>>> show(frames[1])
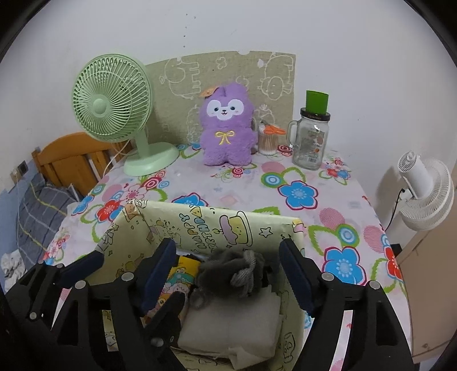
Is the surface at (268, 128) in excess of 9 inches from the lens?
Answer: Yes
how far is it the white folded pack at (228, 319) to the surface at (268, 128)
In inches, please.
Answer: 15.4 inches
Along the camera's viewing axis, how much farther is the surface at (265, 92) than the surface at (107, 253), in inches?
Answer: 10.6 inches
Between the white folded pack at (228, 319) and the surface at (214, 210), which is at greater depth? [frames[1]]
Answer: The surface at (214, 210)
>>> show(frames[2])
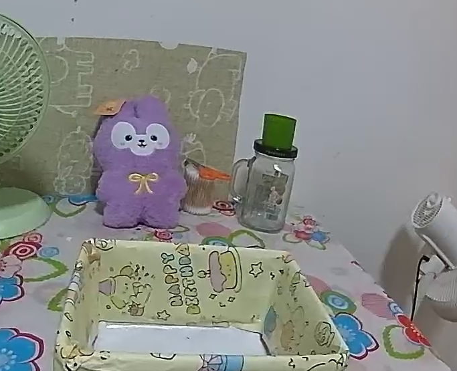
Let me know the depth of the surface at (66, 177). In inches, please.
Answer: 27.2 inches
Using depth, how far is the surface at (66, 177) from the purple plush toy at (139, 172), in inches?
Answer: 7.1 inches
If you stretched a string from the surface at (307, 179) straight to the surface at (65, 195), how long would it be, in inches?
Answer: 18.5 inches
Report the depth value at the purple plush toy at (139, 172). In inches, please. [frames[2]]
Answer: 23.6 inches
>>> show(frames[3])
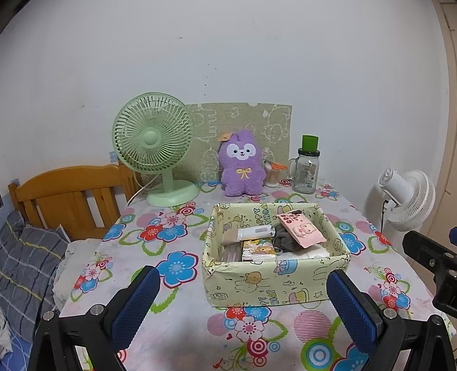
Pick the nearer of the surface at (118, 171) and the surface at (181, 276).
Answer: The surface at (181, 276)
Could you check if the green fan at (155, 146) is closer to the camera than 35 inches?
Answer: Yes
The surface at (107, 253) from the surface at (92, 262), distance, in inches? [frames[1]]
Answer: 1.0 inches
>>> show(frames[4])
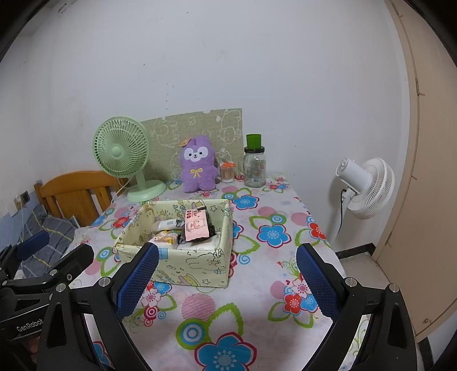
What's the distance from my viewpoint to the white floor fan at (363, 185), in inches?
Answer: 22.2 inches
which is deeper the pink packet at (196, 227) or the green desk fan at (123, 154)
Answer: The green desk fan
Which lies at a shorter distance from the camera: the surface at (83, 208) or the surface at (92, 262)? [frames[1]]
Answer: The surface at (92, 262)
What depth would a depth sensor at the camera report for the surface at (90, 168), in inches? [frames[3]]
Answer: 25.7 inches
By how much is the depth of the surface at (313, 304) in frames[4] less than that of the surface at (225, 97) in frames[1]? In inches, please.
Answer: 6.5 inches
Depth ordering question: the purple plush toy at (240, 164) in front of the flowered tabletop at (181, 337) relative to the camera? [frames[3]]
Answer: No
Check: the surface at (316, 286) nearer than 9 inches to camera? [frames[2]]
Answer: No
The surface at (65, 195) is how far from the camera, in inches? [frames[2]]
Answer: 27.2 inches
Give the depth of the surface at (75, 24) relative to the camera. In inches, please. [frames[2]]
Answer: 24.3 inches
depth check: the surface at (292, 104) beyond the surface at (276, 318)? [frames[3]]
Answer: Yes
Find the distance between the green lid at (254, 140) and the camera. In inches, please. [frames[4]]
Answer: 21.9 inches
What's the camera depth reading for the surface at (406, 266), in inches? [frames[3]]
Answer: 10.8 inches
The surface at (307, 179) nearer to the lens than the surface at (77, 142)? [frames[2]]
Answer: No
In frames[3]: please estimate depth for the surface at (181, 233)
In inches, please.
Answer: 17.4 inches
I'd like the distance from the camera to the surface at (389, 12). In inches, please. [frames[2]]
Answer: 30.3 inches
